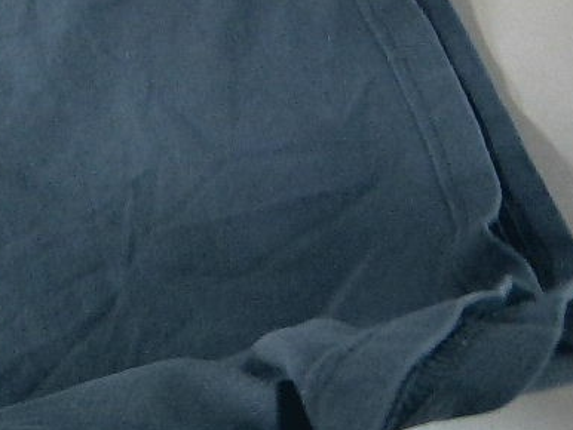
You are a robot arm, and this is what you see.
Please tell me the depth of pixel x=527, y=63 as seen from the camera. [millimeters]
Depth: 251 millimeters.
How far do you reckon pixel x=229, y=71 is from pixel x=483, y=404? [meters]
The distance is about 0.181 meters.
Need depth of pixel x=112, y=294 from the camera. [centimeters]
Roughly 31.2 centimeters.
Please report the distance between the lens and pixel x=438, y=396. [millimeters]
Around 163 millimeters.
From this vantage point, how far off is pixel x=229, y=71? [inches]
Maybe 11.6 inches.
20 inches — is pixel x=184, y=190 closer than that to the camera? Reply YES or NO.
YES
